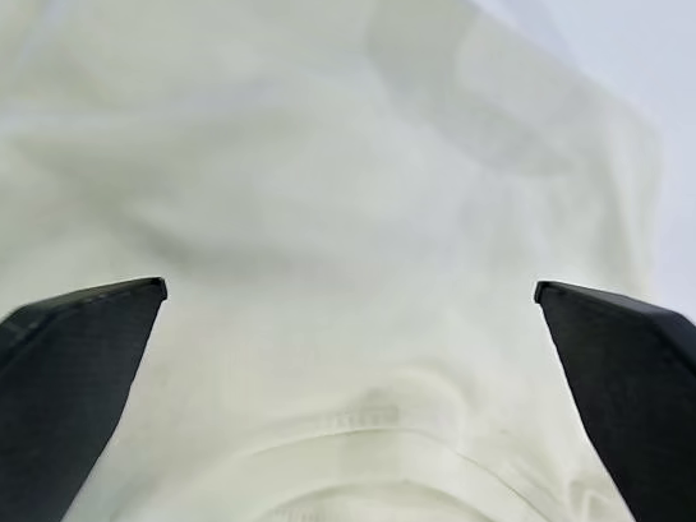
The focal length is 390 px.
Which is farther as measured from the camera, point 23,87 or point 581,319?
point 23,87

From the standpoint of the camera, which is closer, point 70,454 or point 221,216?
point 70,454

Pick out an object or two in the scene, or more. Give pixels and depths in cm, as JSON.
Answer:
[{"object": "shirt", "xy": [331, 230], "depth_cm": 16.9}]

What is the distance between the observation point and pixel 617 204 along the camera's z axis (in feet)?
0.85

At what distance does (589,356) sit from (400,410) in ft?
0.34

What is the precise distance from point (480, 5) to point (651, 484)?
0.27m

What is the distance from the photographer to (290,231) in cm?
16.1

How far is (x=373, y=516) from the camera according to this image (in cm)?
15.2

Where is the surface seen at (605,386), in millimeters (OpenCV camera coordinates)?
(49, 24, 72)

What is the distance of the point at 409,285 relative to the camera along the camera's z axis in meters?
0.18

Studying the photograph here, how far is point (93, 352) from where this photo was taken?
7.4cm

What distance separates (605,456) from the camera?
7.1cm

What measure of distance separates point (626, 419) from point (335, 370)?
0.361 ft

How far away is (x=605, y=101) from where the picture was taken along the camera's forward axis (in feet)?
0.90

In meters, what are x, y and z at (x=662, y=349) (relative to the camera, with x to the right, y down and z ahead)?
(0.049, 0.014, 0.060)

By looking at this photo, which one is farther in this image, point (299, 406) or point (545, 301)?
point (299, 406)

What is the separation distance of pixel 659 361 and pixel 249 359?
5.00 inches

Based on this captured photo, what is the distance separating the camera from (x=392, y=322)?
17.5 cm
